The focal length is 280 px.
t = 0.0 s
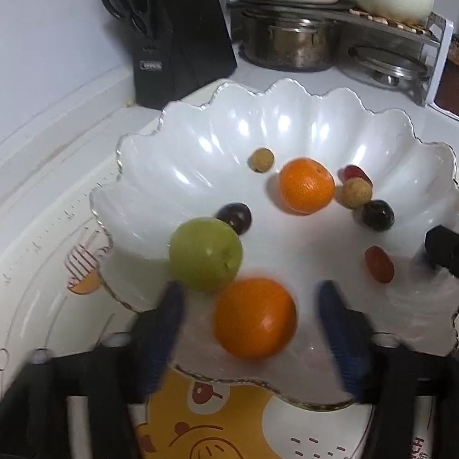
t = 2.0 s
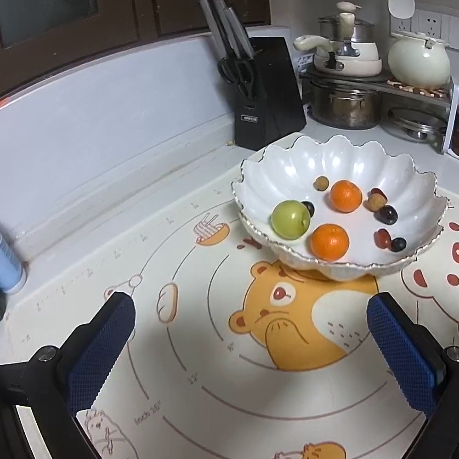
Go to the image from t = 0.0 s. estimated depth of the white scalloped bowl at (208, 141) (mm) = 260
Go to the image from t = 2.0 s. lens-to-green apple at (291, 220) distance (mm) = 335
